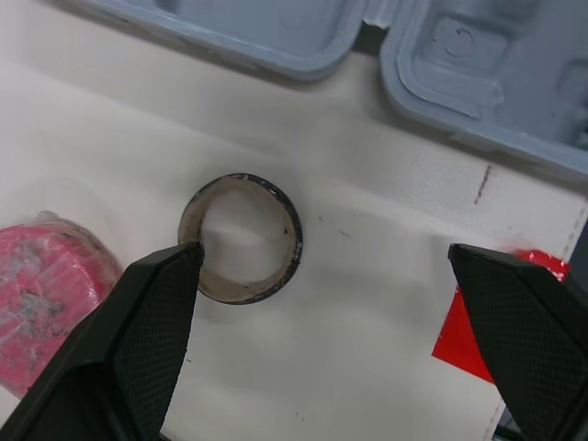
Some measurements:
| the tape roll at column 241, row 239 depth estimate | 117 millimetres |
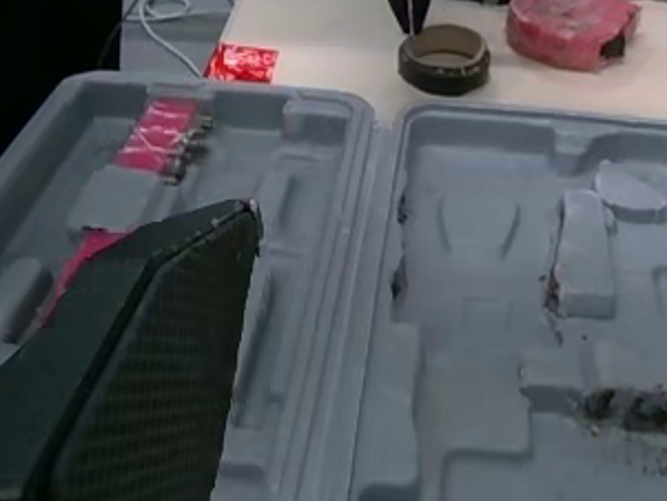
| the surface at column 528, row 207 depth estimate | 302 millimetres |
